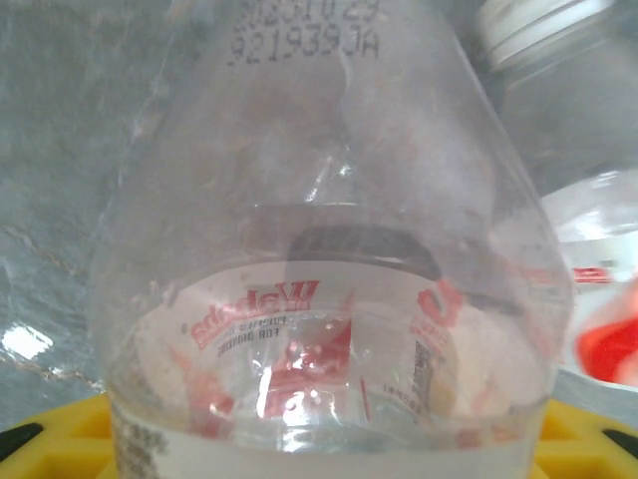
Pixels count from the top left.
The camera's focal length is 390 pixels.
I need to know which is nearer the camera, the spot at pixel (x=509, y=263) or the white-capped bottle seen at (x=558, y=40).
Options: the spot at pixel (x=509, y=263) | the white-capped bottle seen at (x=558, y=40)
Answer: the white-capped bottle seen at (x=558, y=40)
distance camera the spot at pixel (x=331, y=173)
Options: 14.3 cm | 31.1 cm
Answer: 14.3 cm
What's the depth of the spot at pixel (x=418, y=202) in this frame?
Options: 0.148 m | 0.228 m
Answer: 0.148 m
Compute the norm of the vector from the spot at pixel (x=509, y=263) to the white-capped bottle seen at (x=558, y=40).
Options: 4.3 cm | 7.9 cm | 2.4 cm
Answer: 7.9 cm
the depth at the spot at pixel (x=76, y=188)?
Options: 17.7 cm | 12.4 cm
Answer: 12.4 cm
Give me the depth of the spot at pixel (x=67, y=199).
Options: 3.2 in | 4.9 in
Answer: 4.9 in
